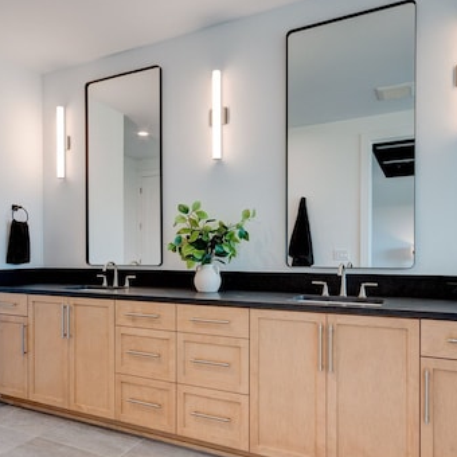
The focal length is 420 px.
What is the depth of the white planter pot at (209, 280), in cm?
260.4
